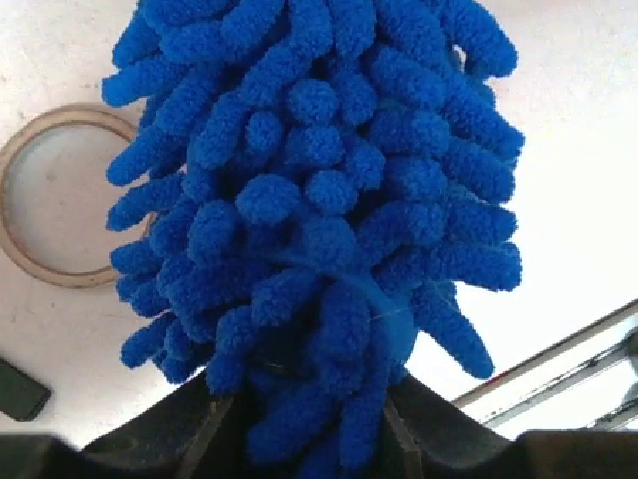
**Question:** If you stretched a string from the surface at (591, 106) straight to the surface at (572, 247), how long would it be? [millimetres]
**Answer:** 75

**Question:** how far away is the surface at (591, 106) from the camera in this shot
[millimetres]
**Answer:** 299

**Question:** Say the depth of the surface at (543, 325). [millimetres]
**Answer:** 291

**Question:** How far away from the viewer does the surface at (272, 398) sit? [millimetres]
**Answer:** 104

